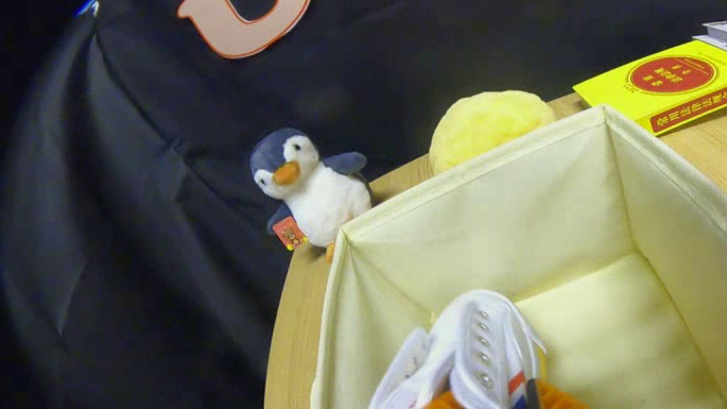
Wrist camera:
Compute the depth of point (319, 206) in camera coordinates. Report lengths in mm. Format: JSON
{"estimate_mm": 514}
Compare point (664, 212) with point (697, 245): which one is closer to the camera? Format: JSON
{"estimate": "point (697, 245)"}
What depth does the camera see point (470, 14) at in mm? Format: JSON
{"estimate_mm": 527}
How far is point (697, 245) away from point (306, 322) in mm? Format: JSON
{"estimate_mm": 485}
How far into the scene is point (306, 322), counting from the camera in mm? Format: JSON
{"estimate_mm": 485}
From where the camera is, is point (236, 164) the more distant one compared to point (542, 120)? Format: JSON
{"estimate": true}
